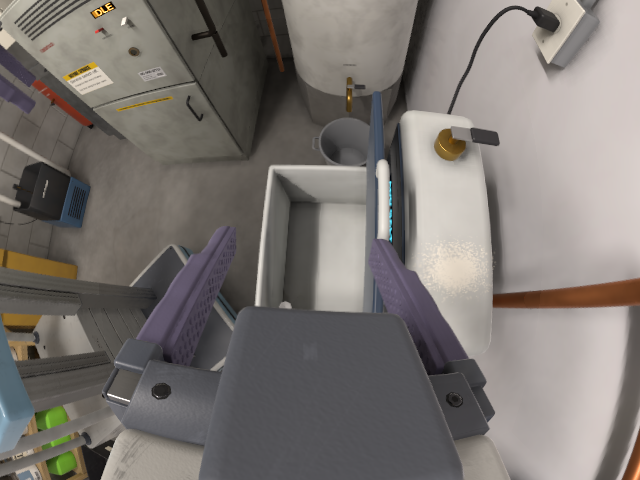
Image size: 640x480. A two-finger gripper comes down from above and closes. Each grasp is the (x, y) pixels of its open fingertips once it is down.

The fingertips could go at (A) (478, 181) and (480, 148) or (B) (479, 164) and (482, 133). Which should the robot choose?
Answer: B

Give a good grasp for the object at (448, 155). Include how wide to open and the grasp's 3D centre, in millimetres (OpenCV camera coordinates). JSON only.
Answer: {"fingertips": [[436, 121], [481, 166]], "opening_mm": 84, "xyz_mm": [182, -127, 326]}

